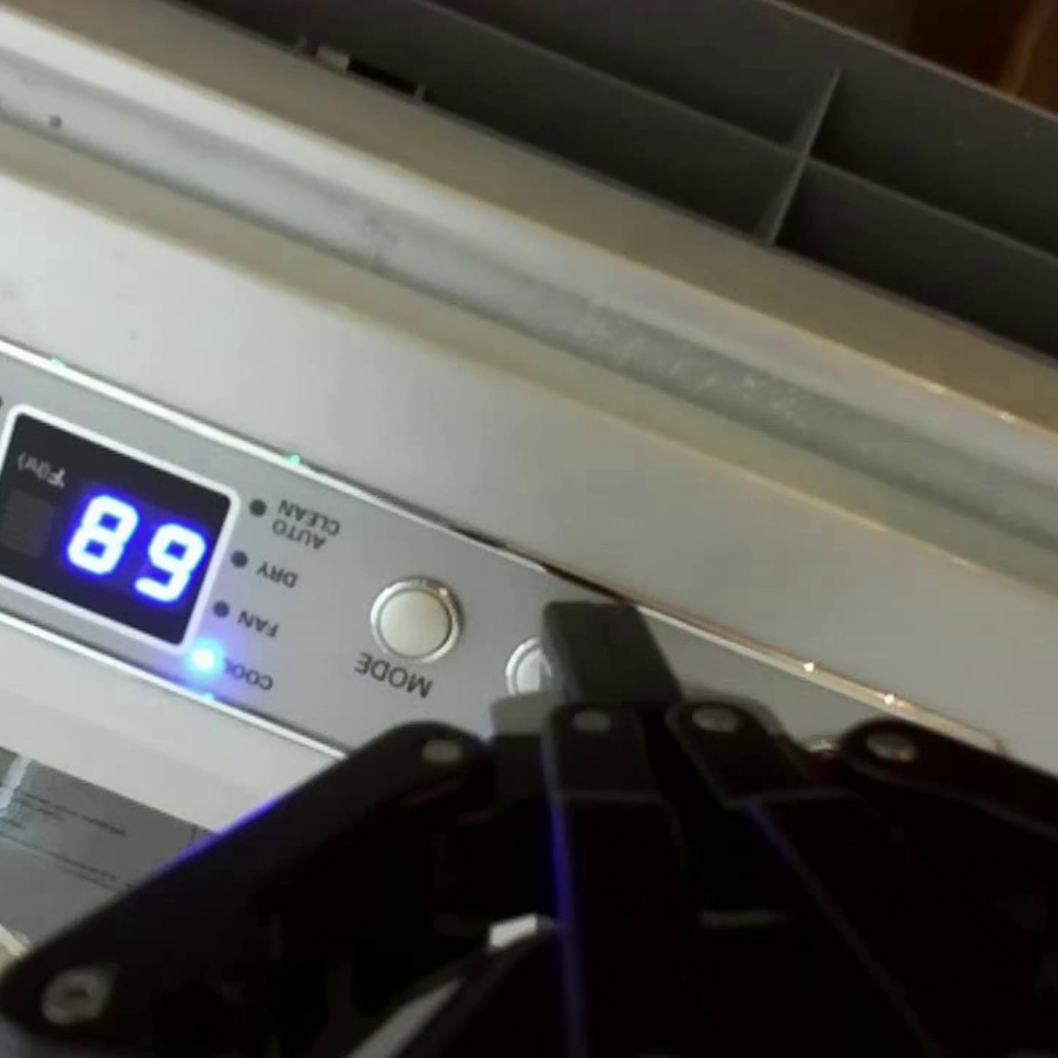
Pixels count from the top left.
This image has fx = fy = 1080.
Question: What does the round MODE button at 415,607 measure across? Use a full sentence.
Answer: A gripper closing on the round MODE button at 415,607 needs an opening of about 1.5 cm.

